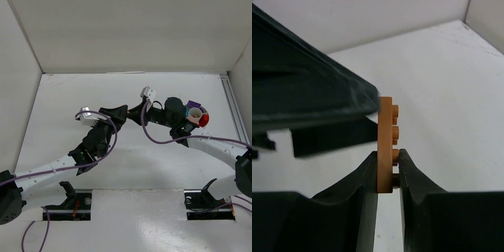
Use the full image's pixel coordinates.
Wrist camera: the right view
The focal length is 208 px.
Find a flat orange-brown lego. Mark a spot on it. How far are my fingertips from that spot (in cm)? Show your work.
Where the fingertips would meet: at (389, 154), depth: about 14.9 cm
Flat orange-brown lego: at (386, 137), depth: about 13.3 cm
Forward = object depth - fingertip depth = 13.3 - 14.9 = -1.6 cm
Right of the fingertips: about -0.2 cm
Down from the fingertips: about -1.3 cm
Total distance = sqrt(forward^2 + right^2 + down^2) = sqrt((-1.6)^2 + (-0.2)^2 + (-1.3)^2) = 2.1 cm
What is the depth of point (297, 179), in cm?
39.5
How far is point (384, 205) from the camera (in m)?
0.36
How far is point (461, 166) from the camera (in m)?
0.39
